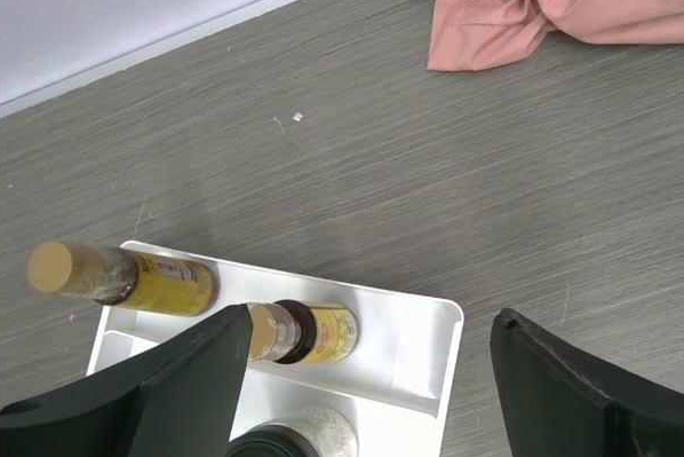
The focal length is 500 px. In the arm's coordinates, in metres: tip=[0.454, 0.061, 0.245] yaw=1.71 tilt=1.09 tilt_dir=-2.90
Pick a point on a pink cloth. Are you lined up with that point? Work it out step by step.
Pink cloth: pixel (498, 13)
Where the gripper would land, going straight down: (430, 345)
Gap right in the picture ≈ 0.061 m
Gap up in the picture ≈ 0.243 m
Picture right, in the arm's axes = (cos(yaw), sin(yaw)) = (cos(1.71), sin(1.71)) = (-0.139, 0.990)
Picture up, in the arm's axes = (-sin(yaw), cos(yaw)) = (-0.990, -0.139)
Move = gap right × picture right + gap up × picture up = 0.061 × (-0.139, 0.990) + 0.243 × (-0.990, -0.139) = (-0.249, 0.027) m
Target = tip + move = (0.454, 0.061) + (-0.249, 0.027) = (0.205, 0.088) m
Distance to move = √((-0.249)² + 0.027²) = 0.250 m
Lined up (within 0.02 m)? 0.250 ≥ 0.02, so no
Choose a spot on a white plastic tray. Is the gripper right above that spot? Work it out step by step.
White plastic tray: pixel (387, 385)
Where the gripper would land, going straight down: (430, 345)
Gap right in the picture ≈ -0.033 m
Gap up in the picture ≈ -0.029 m
Picture right, in the arm's axes = (cos(yaw), sin(yaw)) = (cos(1.71), sin(1.71)) = (-0.139, 0.990)
Picture up, in the arm's axes = (-sin(yaw), cos(yaw)) = (-0.990, -0.139)
Move = gap right × picture right + gap up × picture up = -0.033 × (-0.139, 0.990) + (-0.029) × (-0.990, -0.139) = (0.033, -0.029) m
Target = tip + move = (0.454, 0.061) + (0.033, -0.029) = (0.487, 0.032) m
Distance to move = √(0.033² + (-0.029)²) = 0.044 m
Lined up (within 0.02 m)? 0.044 ≥ 0.02, so no
